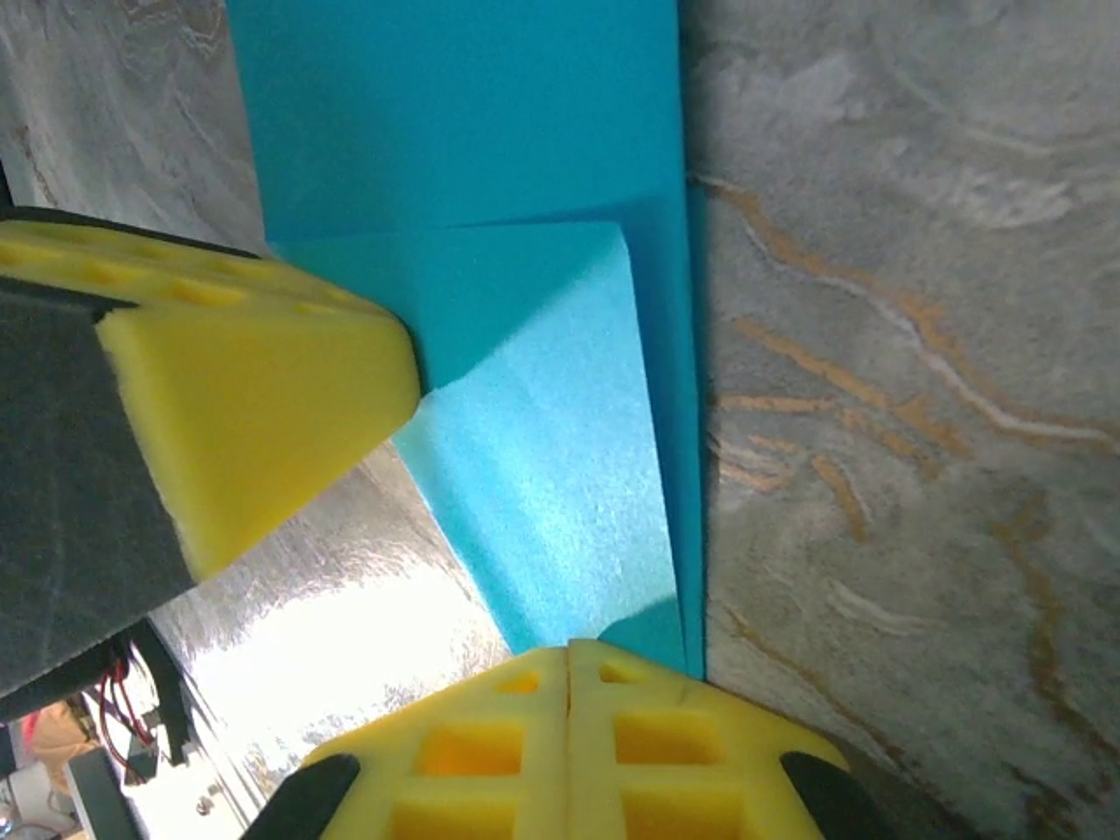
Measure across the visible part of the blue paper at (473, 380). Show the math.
Actual size ≈ 6.2 cm
Opposite edges: (452, 231), (512, 646)
Size in the image = sqrt((512 - 452)^2 + (646 - 231)^2) = 419 px
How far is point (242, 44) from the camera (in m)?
0.12
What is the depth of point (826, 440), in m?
0.06
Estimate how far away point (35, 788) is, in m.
1.08
